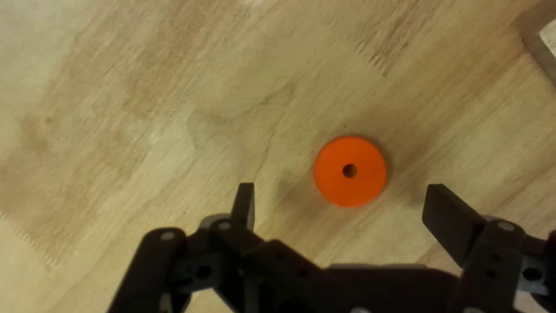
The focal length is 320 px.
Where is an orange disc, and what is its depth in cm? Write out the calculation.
Position in the image: (350, 166)
Edges: (313, 171), (385, 171)
Apparent size = 385 - 313 = 72 px
True size ≈ 3.6 cm
Distance = focal length * true size / apparent size = 320 * 3.6 / 72 = 16.0 cm
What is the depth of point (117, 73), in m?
0.185
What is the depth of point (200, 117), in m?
0.181
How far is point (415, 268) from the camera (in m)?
0.097
